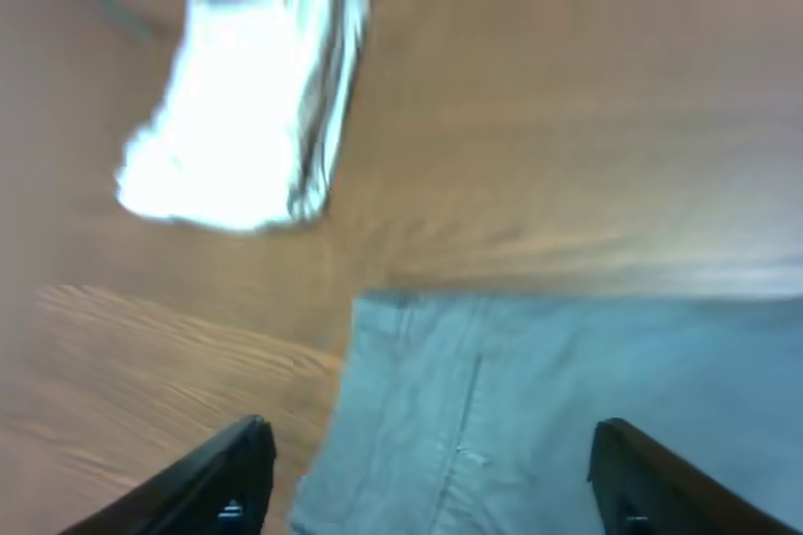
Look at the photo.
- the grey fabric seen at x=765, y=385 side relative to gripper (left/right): right
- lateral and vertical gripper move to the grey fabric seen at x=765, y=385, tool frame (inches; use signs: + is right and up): [7.3, -4.0]
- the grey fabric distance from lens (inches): 10.5
